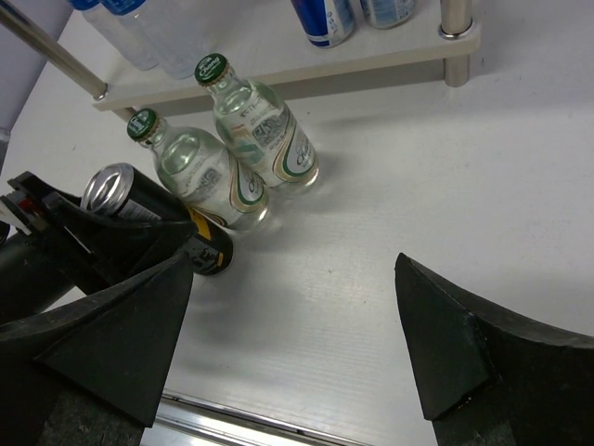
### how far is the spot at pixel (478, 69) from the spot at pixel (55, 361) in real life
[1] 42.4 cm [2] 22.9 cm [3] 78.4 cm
1

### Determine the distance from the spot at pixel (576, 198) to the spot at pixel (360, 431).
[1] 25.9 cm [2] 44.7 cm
1

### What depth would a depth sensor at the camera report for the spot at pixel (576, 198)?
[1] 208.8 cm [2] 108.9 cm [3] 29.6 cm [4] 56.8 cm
3

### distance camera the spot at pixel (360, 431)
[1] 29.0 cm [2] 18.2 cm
1

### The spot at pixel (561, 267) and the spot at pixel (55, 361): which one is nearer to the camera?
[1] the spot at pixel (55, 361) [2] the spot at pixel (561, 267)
1

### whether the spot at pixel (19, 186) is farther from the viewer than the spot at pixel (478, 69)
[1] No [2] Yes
1

